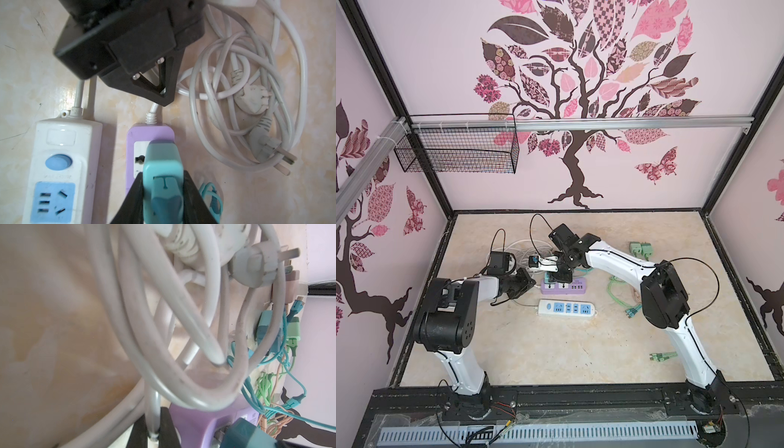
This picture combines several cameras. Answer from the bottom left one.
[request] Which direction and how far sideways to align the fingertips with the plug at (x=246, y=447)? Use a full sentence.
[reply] With respect to the gripper tips, the lateral displacement of the plug at (x=246, y=447) is 5.8 cm right.
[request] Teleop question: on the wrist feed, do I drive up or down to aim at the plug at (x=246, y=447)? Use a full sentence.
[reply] To line up on the plug at (x=246, y=447), the camera view shows the gripper should go down.
